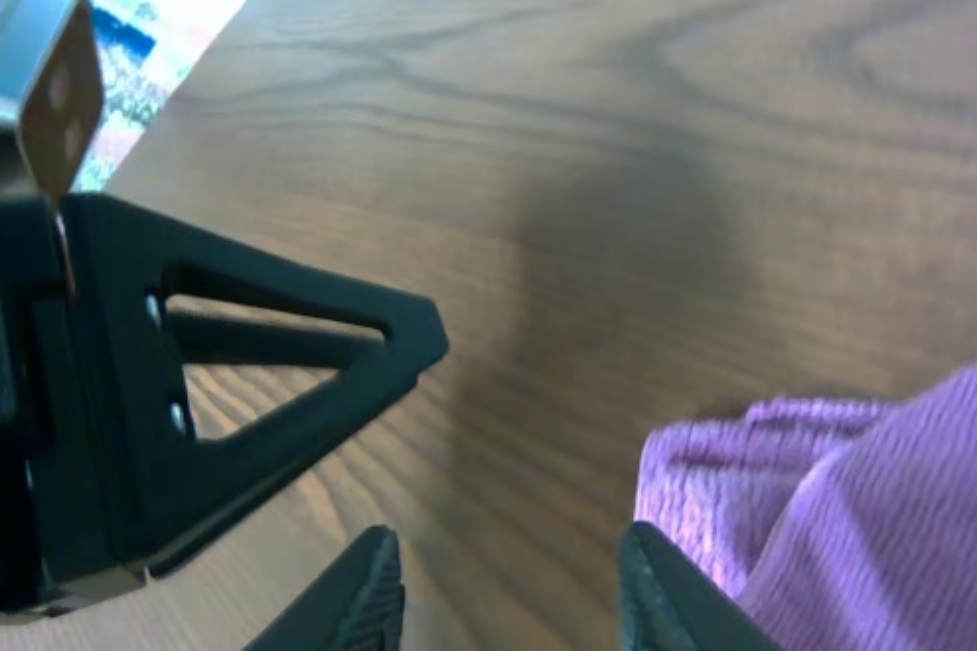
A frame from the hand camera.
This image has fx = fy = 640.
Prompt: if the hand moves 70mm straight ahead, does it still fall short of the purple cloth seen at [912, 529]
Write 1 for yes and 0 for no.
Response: 0

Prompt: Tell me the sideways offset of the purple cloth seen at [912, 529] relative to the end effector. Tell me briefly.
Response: About 83mm to the right, I think.

